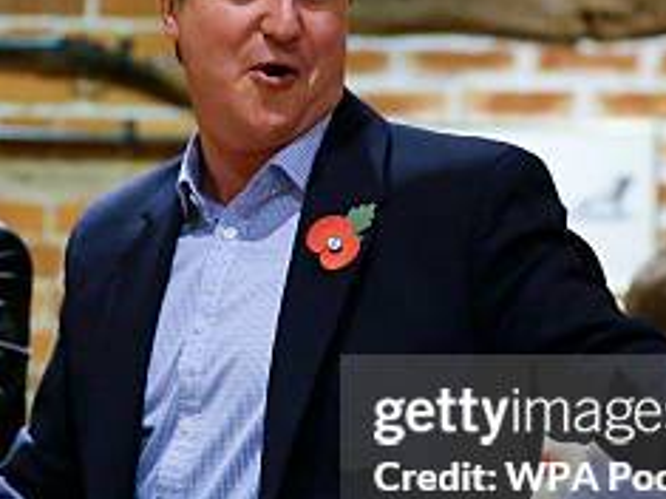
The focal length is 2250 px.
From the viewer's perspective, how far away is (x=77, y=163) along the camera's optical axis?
15.6 ft

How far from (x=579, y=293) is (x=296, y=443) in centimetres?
27

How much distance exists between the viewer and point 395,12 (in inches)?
189

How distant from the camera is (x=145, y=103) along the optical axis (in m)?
4.77

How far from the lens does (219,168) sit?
213 centimetres

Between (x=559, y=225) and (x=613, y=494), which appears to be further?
(x=613, y=494)

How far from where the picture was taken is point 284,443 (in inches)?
75.8

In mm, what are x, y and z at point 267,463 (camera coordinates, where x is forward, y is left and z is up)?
(1926, 56, -183)

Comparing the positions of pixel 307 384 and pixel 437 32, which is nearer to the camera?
pixel 307 384

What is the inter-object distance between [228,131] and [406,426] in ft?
1.14

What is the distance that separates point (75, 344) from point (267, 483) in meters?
0.32

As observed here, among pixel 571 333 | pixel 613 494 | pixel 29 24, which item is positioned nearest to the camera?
pixel 571 333

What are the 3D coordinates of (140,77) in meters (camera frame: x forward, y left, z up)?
(4.75, 0.41, 0.36)

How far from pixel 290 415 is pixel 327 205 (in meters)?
0.21

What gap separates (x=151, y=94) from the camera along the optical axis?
477 centimetres

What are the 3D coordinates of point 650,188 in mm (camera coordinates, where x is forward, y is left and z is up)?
(4821, -671, 129)

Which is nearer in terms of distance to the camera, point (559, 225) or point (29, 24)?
point (559, 225)

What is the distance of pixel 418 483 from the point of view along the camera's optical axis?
194cm

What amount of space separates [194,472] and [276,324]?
151mm

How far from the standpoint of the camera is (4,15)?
476 cm

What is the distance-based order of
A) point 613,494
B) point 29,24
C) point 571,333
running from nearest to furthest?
1. point 571,333
2. point 613,494
3. point 29,24

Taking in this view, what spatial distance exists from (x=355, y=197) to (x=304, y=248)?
0.07 m

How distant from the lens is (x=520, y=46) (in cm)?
486
